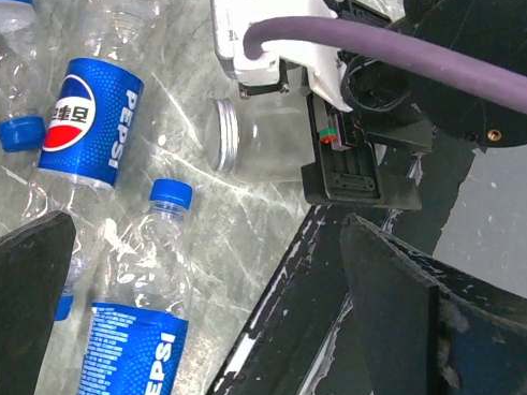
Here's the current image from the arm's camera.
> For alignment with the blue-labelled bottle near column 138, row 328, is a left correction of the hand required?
yes
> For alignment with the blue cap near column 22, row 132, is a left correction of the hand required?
yes
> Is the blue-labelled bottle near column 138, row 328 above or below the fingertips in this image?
below
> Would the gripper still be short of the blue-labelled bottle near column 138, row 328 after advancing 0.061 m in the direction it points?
no
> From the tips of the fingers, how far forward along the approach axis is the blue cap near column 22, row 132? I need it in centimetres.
13.0
